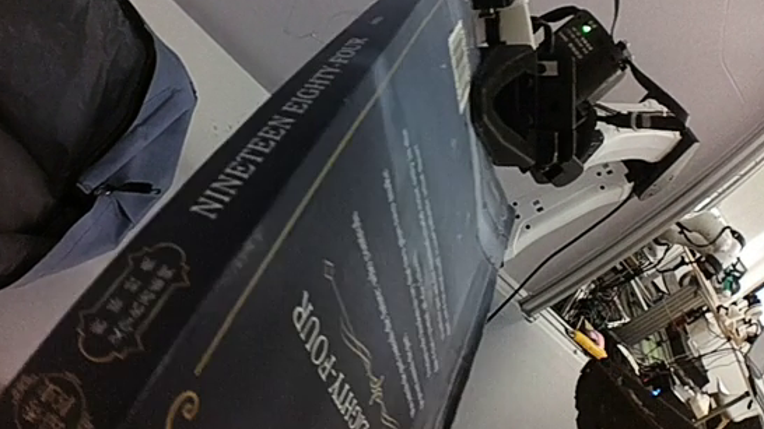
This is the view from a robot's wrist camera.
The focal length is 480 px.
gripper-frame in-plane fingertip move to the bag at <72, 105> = 268 mm left; 30 mm down
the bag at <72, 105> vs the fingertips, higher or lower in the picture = higher
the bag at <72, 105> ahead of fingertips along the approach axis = 263 mm
